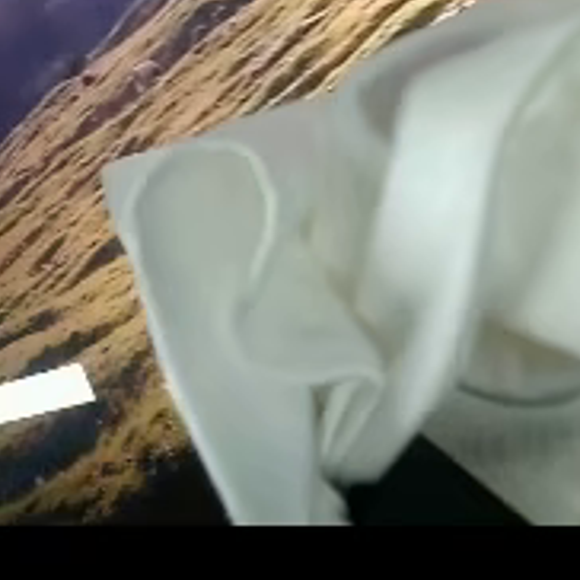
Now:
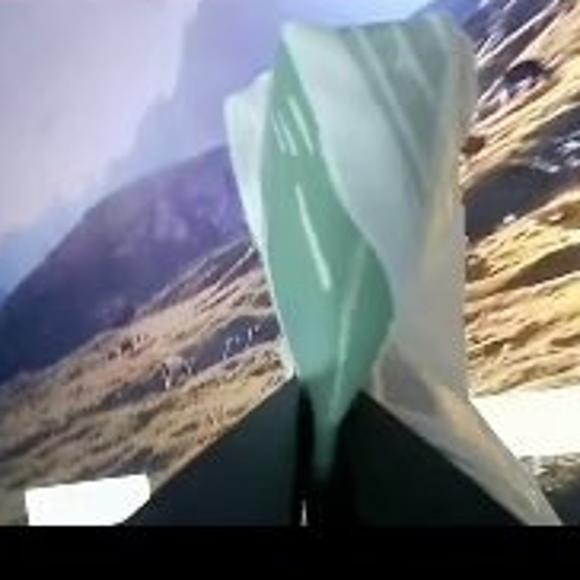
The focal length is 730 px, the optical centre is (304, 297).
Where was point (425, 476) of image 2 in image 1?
on the gripper
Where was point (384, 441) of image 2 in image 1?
on the gripper
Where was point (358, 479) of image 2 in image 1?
on the gripper
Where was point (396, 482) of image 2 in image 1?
on the gripper
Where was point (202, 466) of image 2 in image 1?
on the gripper
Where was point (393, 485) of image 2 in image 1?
on the gripper
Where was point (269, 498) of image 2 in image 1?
on the gripper
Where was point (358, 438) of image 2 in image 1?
on the gripper
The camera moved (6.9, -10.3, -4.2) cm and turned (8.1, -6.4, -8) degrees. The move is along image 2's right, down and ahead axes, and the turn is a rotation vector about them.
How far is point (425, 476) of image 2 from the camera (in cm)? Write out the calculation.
Match in image 1: it moves with the camera, so can't triangulate
Depth by eye: about 11.1 cm
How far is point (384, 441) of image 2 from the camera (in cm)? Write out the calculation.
Match in image 1: it moves with the camera, so can't triangulate
Depth by eye: about 12.4 cm
